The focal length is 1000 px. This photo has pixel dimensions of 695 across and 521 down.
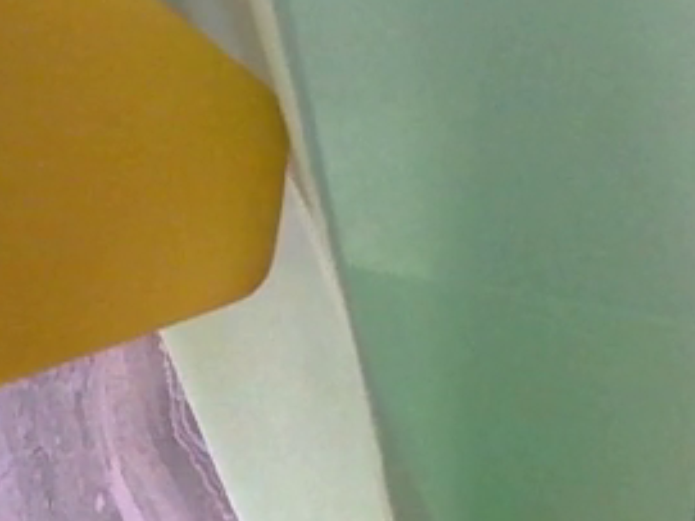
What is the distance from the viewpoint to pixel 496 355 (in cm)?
9.5

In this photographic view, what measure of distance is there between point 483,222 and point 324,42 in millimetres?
32

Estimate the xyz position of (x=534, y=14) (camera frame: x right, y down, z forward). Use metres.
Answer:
(0.018, -0.023, 0.093)

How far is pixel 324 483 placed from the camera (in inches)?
4.51

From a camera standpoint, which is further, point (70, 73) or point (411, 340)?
point (411, 340)

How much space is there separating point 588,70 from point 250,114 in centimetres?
3.3

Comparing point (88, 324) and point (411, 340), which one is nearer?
point (88, 324)

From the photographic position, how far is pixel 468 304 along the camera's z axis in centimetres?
9.8

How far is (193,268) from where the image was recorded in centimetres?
6.9

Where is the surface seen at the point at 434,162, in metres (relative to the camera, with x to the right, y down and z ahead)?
(0.009, -0.010, 0.101)

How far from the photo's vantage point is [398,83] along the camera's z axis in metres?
0.106

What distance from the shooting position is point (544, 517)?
9.1cm

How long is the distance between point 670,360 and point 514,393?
0.053ft

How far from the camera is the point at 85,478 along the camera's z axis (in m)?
0.154

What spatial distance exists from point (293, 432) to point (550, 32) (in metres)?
0.055

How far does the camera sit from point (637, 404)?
0.277 feet

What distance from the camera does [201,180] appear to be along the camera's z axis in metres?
0.068

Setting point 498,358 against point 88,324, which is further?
point 498,358

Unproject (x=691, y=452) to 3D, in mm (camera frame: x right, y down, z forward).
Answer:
(29, 16, 81)

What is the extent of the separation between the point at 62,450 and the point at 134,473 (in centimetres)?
2.1
